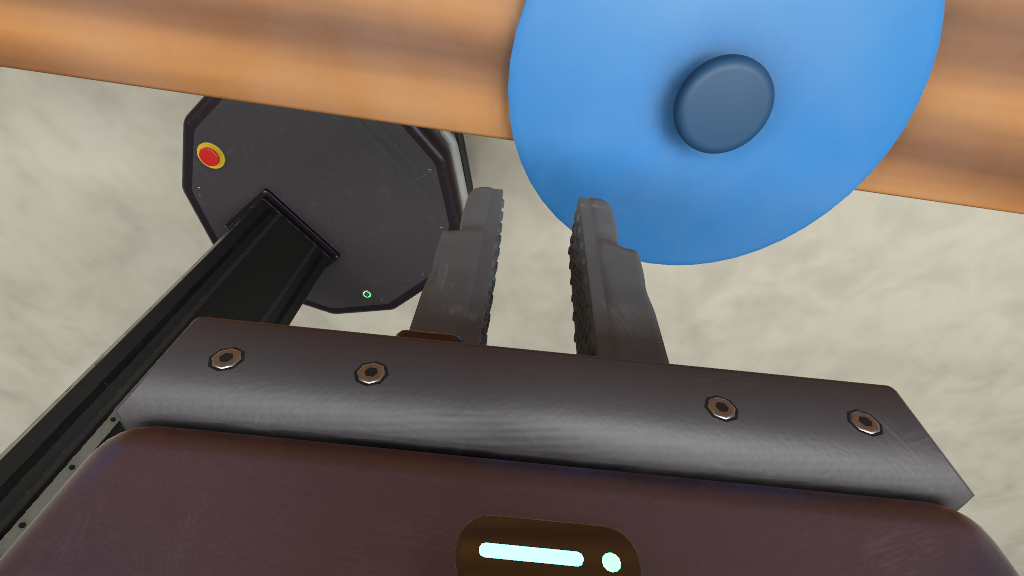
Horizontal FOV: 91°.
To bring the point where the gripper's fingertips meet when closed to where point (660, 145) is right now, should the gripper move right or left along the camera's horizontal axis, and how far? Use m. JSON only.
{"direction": "right", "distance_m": 0.054}

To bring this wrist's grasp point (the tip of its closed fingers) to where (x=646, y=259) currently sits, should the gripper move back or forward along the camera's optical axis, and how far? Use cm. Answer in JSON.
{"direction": "forward", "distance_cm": 8.6}

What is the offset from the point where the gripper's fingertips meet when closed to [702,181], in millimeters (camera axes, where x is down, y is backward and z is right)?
(-25, -58, 75)

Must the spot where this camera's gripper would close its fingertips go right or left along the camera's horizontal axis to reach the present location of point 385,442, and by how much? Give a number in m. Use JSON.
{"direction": "left", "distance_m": 0.024}

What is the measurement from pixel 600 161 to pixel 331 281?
91.7 cm

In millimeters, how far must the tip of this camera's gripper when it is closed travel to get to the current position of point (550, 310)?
1232

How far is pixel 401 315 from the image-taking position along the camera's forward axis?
1.423 m

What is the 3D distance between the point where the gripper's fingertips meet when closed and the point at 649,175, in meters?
0.083

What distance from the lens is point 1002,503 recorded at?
1.814 m

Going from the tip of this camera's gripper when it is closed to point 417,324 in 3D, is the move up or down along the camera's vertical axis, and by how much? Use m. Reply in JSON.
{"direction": "down", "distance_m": 0.029}

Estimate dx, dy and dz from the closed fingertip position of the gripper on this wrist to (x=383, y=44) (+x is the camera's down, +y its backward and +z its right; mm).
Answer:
(-77, -42, -60)

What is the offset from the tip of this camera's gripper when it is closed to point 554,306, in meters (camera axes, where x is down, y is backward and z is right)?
(0.072, -1.217, 0.108)

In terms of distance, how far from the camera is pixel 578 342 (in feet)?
0.403

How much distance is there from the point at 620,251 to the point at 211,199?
3.318ft

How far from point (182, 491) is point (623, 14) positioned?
0.638 ft

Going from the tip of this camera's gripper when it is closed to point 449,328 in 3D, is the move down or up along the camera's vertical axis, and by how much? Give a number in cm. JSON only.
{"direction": "down", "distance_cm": 3.0}

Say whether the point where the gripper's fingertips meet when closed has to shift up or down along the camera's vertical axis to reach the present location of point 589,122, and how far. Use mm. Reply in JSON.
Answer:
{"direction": "up", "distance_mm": 47}

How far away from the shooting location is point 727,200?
0.741 feet

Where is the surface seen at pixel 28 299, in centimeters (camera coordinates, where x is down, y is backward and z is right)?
(3.3, -145.0, -139.4)

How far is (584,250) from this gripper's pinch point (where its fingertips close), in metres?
0.035
